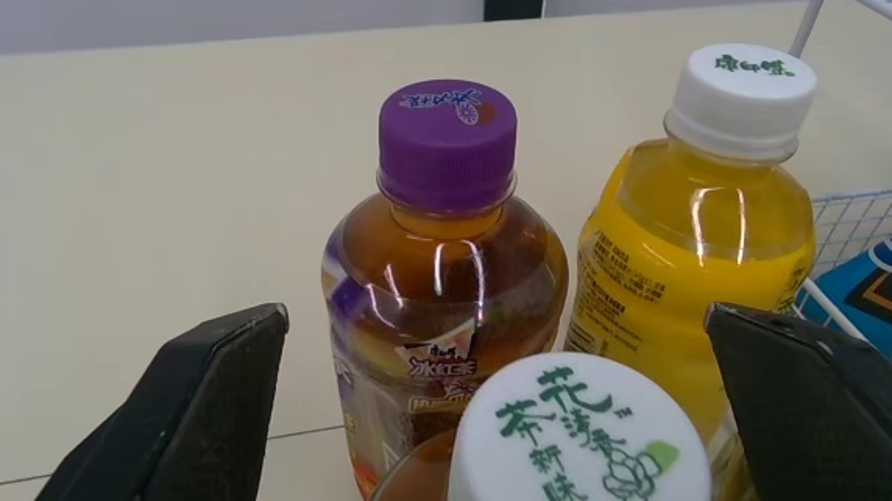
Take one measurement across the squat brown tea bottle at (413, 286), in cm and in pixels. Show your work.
True size ≈ 6.2 cm
Opposite edges: (327, 300), (567, 263)
Apparent size = sqrt((567 - 327)^2 + (300 - 263)^2) = 243 px
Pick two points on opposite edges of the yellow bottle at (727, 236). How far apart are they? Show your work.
True size ≈ 5.4 cm
Opposite edges: (614, 169), (802, 281)
Apparent size = sqrt((802 - 614)^2 + (281 - 169)^2) = 219 px
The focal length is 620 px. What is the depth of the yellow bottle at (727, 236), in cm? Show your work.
Distance = focal length * true size / apparent size = 620 * 5.4 / 219 = 15.3 cm
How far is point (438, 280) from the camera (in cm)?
13.9
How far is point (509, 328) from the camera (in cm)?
14.4
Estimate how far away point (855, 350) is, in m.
0.07
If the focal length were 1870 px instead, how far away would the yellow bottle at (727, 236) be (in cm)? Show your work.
Distance = focal length * true size / apparent size = 1870 * 5.4 / 219 = 46.1 cm
